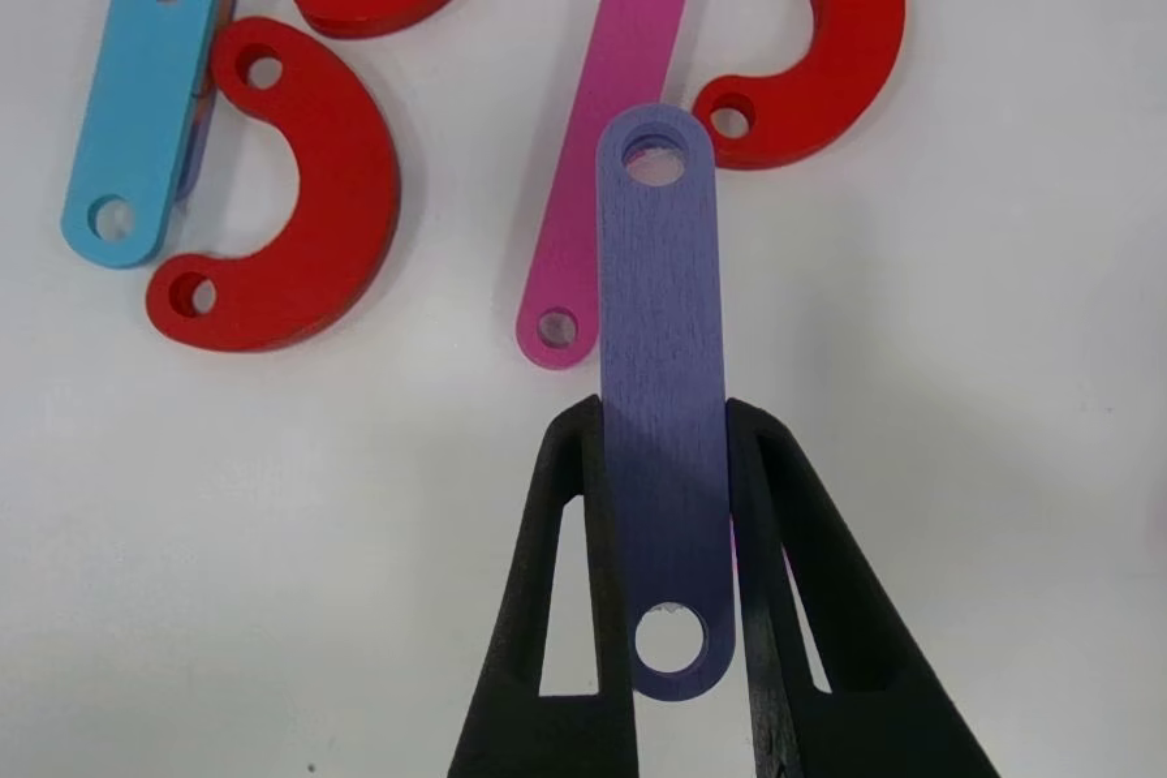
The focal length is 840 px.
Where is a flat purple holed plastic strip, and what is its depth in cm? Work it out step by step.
Position in the image: (660, 392)
Edges: (602, 405), (726, 399)
Size in the image = sqrt((726 - 602)^2 + (405 - 399)^2) = 124 px
Physical size: about 1.7 cm
Distance = focal length * physical size / size in the image = 840 * 1.7 / 124 = 11.5 cm
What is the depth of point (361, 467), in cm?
18.3
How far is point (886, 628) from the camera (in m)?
0.08
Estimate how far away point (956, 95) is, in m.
0.19
